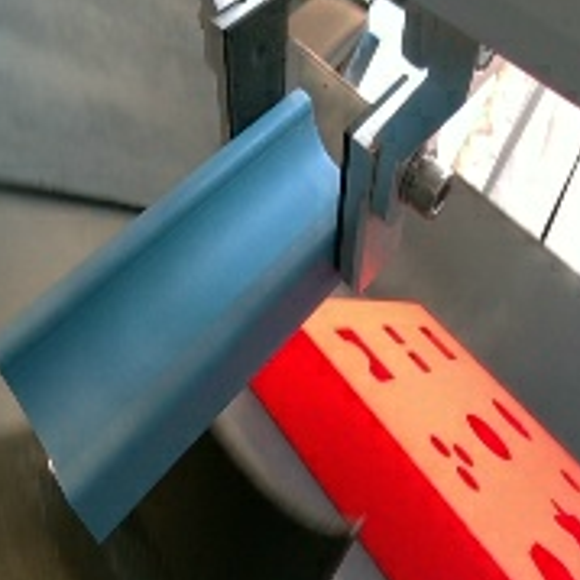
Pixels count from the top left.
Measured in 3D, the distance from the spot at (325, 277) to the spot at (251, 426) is 0.182m.
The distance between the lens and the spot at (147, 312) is 0.110m.
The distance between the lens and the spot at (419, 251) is 0.586m.
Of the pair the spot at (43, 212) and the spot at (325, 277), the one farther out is the spot at (43, 212).
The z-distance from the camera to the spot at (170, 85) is 0.470m.
